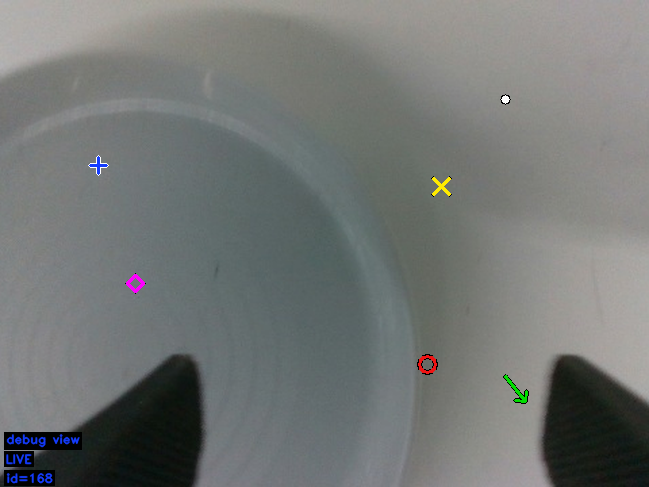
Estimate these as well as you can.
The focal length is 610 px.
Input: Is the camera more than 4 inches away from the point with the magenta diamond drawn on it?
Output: Yep
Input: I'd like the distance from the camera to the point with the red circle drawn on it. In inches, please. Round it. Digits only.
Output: 7
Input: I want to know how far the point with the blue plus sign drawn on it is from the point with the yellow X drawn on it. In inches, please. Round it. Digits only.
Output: 4
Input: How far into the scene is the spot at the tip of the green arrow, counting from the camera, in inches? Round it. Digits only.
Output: 6
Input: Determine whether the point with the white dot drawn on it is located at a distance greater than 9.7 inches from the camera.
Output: Nope
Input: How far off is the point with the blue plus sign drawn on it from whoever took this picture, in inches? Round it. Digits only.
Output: 8
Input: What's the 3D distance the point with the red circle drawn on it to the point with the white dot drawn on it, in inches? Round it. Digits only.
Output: 3
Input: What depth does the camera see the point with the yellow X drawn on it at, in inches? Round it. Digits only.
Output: 7
